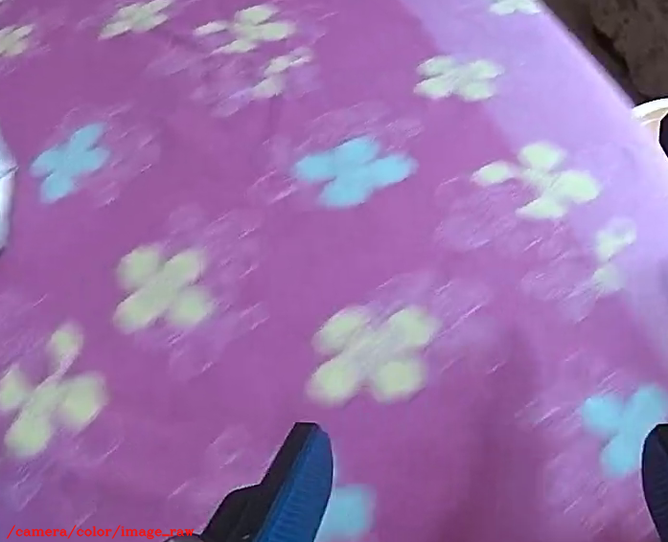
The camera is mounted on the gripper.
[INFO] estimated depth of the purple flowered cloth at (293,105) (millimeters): 262
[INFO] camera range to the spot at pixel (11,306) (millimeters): 209
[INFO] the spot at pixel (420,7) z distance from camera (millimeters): 307
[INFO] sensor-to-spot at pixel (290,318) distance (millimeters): 205
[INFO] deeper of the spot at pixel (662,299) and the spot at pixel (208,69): spot at pixel (208,69)
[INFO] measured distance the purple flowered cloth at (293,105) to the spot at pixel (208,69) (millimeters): 54
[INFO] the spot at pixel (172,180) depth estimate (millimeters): 240
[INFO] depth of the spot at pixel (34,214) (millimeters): 232
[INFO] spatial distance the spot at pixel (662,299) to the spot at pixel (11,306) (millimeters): 259
